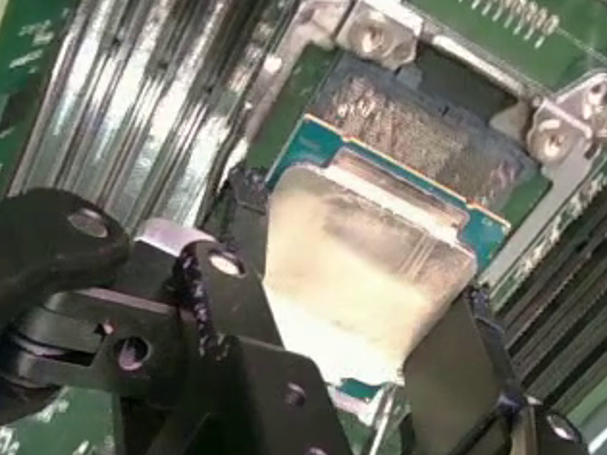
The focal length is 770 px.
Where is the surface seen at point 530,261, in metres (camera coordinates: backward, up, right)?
(-0.190, -0.009, 0.056)

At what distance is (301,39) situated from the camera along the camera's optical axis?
0.534ft

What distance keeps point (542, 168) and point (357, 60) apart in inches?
1.94

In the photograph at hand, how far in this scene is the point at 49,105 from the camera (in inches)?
6.56

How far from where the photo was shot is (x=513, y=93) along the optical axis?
16.6 cm

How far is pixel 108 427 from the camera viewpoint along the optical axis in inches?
8.56

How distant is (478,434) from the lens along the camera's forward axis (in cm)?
12.3

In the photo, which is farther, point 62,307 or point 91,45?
point 91,45

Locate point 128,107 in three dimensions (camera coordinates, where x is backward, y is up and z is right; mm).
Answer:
(-169, 26, -38)

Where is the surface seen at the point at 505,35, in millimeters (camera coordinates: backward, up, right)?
(-163, 39, 42)

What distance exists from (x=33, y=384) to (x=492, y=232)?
0.091m

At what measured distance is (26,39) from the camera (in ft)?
0.466

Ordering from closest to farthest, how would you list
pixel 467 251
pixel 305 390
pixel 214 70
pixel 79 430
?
1. pixel 305 390
2. pixel 467 251
3. pixel 214 70
4. pixel 79 430

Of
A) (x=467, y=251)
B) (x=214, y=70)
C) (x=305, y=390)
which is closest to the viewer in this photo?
(x=305, y=390)

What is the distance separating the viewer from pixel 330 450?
7.9cm

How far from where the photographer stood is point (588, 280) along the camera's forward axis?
0.615 feet

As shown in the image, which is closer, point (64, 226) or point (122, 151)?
point (64, 226)

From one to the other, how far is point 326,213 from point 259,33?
0.148 feet

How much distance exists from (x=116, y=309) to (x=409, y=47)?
90mm

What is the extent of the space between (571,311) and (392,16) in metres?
0.089

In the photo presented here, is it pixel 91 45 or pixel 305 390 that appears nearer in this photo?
pixel 305 390

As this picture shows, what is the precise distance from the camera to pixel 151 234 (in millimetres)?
122

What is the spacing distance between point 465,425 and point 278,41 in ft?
0.283
